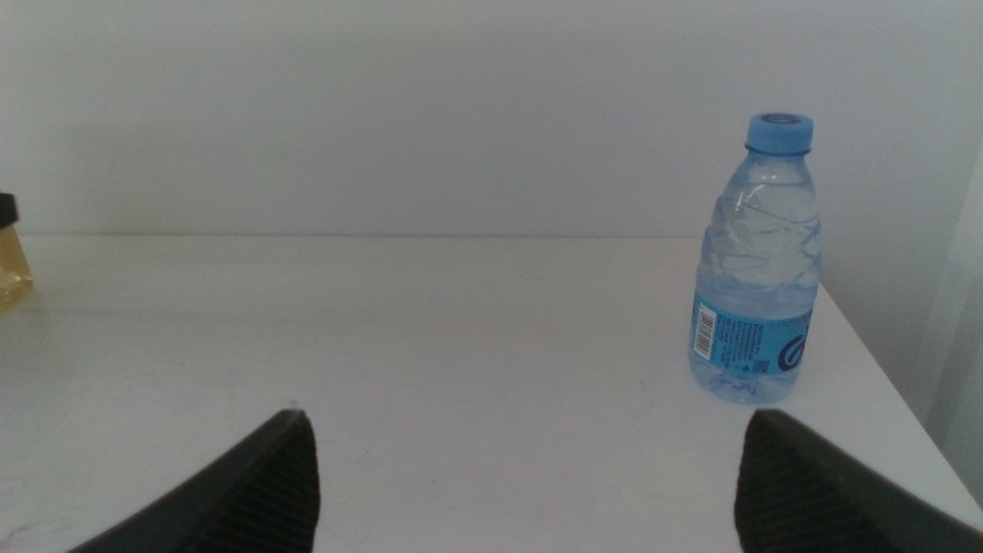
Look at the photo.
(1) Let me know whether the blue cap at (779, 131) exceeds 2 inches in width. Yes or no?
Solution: no
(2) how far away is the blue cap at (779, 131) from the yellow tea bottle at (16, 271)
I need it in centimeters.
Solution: 58 centimeters
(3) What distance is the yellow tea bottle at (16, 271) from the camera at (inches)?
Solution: 22 inches
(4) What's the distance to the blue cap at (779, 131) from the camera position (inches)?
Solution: 14 inches
